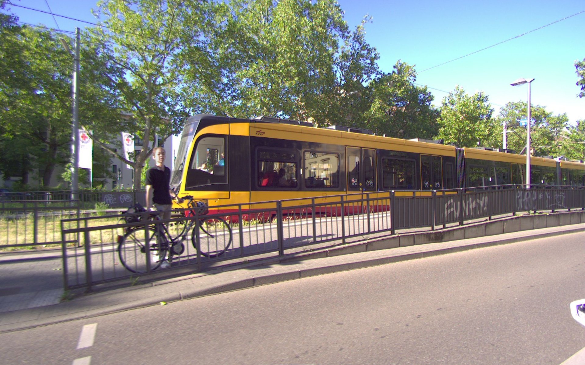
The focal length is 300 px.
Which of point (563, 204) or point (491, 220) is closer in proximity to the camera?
point (491, 220)

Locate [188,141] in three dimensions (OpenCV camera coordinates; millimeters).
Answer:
(-3603, -1409, 10139)

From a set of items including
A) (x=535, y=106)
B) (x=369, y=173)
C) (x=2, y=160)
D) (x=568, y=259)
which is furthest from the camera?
(x=535, y=106)

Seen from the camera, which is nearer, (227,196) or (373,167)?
(227,196)

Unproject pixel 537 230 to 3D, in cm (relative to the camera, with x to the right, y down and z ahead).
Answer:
(739, 135, 911)

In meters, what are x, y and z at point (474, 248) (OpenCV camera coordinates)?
(4.17, 1.43, 6.97)

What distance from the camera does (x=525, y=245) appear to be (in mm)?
7419

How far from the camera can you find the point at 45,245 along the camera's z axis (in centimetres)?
606

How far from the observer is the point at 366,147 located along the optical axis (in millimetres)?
11474

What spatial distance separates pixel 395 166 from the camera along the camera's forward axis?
1555 cm

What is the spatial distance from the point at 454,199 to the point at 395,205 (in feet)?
7.46

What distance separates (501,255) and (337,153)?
5765 millimetres

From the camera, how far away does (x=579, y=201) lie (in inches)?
489

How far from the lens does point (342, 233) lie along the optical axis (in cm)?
614

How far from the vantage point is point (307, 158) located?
12823mm

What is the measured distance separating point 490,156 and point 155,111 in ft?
76.9

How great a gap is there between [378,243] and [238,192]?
4309 mm

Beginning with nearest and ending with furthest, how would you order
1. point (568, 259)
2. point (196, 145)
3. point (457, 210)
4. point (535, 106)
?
point (568, 259) < point (457, 210) < point (196, 145) < point (535, 106)

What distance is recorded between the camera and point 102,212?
12.1m

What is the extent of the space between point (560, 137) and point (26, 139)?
76.6 meters

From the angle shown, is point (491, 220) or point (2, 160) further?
point (2, 160)

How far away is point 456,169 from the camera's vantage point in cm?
1450

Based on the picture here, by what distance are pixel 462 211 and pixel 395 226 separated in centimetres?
271
